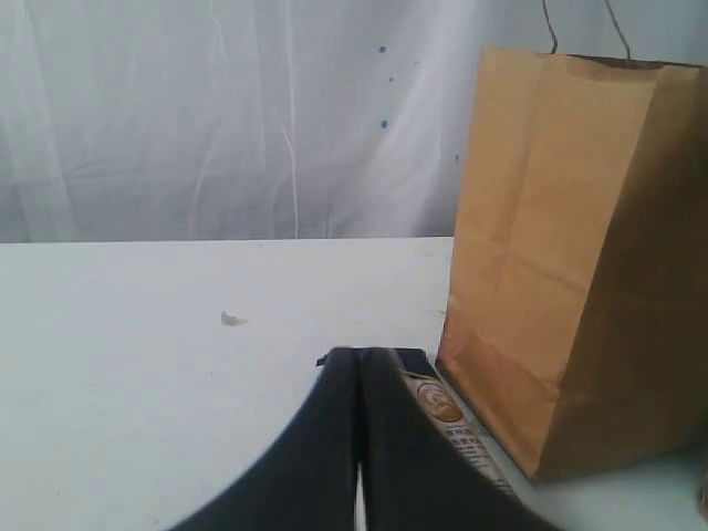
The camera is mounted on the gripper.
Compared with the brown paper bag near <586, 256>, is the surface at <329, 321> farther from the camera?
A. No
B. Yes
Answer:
B.
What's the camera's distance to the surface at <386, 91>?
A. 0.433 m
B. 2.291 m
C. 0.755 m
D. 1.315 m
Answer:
C.
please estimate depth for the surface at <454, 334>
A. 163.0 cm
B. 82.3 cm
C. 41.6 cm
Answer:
C.
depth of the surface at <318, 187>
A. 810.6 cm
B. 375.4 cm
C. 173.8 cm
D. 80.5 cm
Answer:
D.
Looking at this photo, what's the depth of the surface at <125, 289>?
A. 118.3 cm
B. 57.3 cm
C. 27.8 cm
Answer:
B.
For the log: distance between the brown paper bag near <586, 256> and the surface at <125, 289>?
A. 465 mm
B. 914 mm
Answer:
A.
